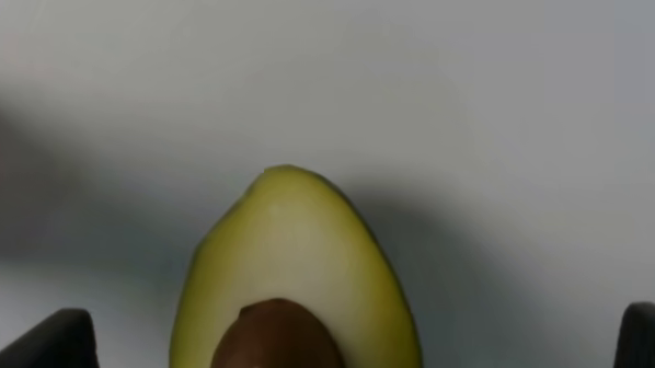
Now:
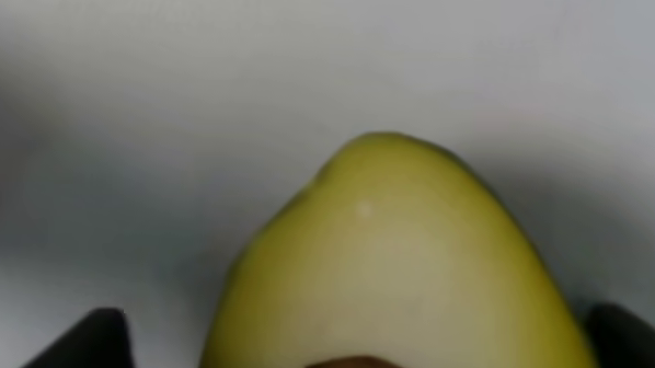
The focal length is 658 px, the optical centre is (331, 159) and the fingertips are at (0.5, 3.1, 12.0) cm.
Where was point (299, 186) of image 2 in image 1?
[236, 198]
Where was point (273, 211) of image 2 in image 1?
[221, 215]
